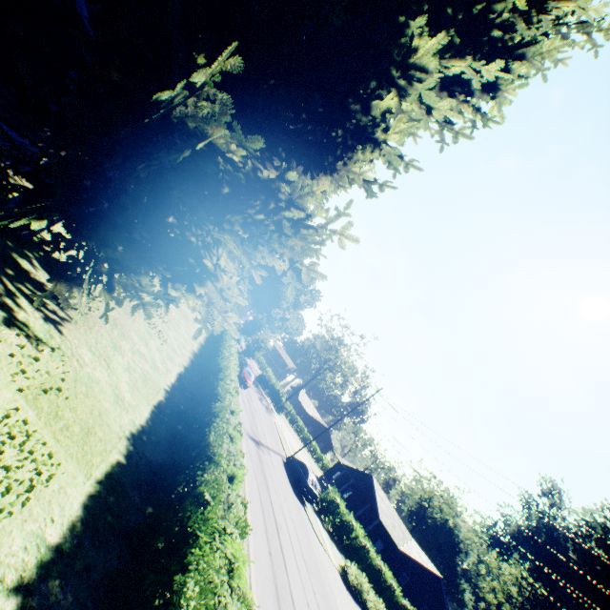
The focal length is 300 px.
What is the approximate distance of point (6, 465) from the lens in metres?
4.18

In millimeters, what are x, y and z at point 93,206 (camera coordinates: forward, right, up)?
(6438, -4456, 2082)

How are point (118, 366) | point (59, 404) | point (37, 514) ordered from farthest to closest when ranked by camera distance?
point (118, 366)
point (59, 404)
point (37, 514)

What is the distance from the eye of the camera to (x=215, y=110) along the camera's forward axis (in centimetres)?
562

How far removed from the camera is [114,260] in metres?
6.38

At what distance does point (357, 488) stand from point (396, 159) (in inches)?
1840

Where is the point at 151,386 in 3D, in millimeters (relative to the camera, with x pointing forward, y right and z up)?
(10312, -5205, -2755)

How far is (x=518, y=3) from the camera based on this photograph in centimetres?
879

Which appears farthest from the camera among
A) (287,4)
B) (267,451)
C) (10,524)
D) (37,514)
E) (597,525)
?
(597,525)

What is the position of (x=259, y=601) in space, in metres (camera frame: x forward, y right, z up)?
(8.47, -1.26, -8.24)

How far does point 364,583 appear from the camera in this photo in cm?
2105

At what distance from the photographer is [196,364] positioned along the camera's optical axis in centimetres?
1838

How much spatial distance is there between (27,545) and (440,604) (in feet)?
157

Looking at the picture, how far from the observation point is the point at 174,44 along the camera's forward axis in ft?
19.2

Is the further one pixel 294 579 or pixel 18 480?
pixel 294 579

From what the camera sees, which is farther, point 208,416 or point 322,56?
point 208,416

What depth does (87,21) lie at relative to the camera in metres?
6.42

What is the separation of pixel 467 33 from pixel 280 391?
59395 mm

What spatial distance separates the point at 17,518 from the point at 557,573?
57.0m

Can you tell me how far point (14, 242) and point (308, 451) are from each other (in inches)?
2661

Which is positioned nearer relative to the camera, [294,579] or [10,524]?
[10,524]

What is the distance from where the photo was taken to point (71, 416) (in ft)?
19.7

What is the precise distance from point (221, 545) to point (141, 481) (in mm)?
3220
